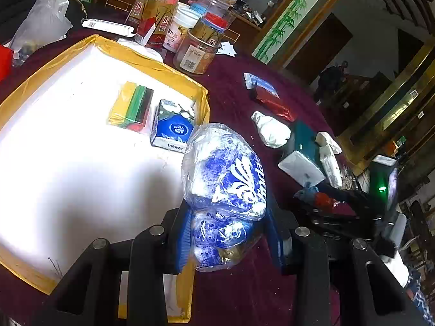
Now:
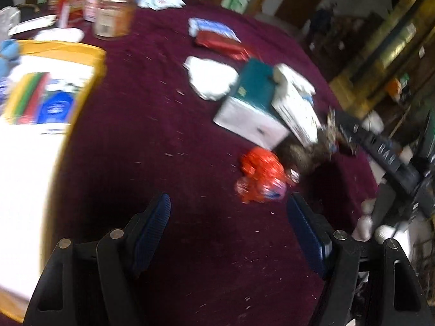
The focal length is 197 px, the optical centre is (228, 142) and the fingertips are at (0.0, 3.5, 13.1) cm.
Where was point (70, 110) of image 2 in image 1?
[190, 134]
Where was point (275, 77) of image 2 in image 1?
[317, 139]
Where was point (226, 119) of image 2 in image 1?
[286, 164]
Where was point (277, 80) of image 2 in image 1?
[318, 141]
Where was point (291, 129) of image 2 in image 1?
[328, 176]
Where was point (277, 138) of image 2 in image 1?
[316, 181]
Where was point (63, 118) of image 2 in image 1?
[186, 140]
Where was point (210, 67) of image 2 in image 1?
[275, 123]
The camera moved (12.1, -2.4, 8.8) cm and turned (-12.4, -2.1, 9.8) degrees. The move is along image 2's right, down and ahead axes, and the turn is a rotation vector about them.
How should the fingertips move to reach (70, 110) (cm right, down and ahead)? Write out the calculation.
Same point in image 1: (190, 134)
Lens distortion: too large to triangulate
Estimated depth ≈ 16.0 cm
Right of the camera ≈ -17.1 cm
Down from the camera ≈ -3.4 cm
Offset = (right, down, depth) - fingertips = (-17.1, -3.4, 16.0) - (0.0, 3.5, 13.1) = (-17.1, -6.9, 2.9) cm
Between the fingers? no
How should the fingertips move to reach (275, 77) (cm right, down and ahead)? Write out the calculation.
Same point in image 1: (317, 139)
Lens distortion: too large to triangulate
Estimated depth ≈ 28.3 cm
Right of the camera ≈ 7.2 cm
Down from the camera ≈ -9.8 cm
Offset = (right, down, depth) - fingertips = (7.2, -9.8, 28.3) - (0.0, 3.5, 13.1) = (7.2, -13.3, 15.2) cm
Between the fingers? no
